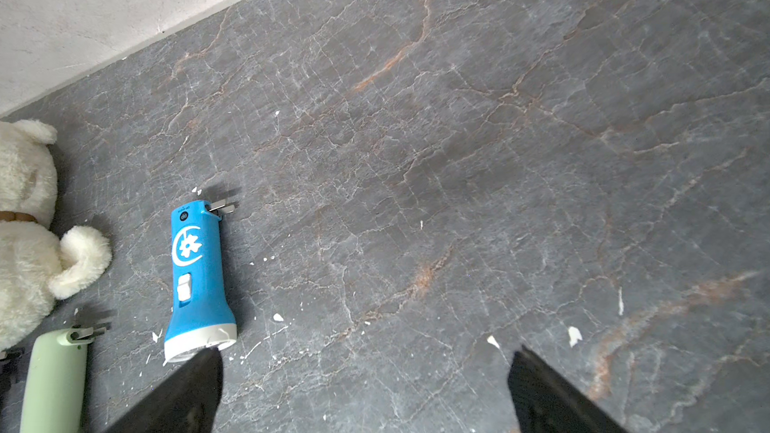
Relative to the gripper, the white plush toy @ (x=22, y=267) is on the left.
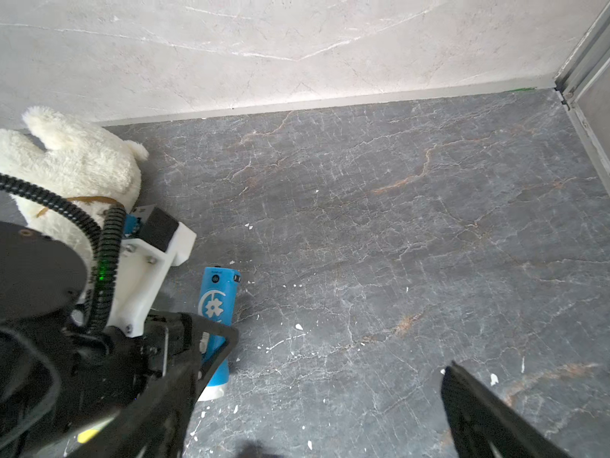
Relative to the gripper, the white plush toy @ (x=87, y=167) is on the left.
